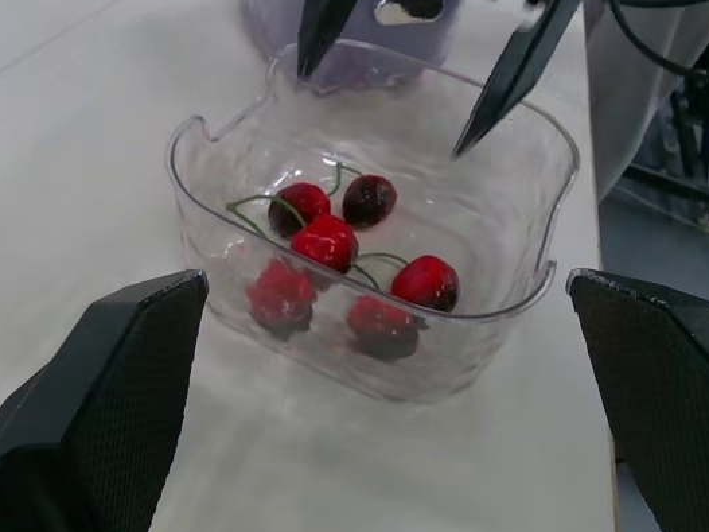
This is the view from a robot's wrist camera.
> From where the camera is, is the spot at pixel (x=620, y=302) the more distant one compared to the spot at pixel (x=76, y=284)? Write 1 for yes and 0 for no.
0
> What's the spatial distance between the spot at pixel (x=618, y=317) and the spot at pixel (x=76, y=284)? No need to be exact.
22 cm.
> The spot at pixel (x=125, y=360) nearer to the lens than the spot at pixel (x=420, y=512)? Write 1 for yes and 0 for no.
1
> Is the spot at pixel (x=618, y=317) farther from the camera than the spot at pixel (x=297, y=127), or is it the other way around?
The spot at pixel (x=297, y=127).
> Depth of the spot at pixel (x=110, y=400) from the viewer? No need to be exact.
6 cm.
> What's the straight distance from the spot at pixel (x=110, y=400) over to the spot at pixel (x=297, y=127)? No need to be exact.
27 cm.
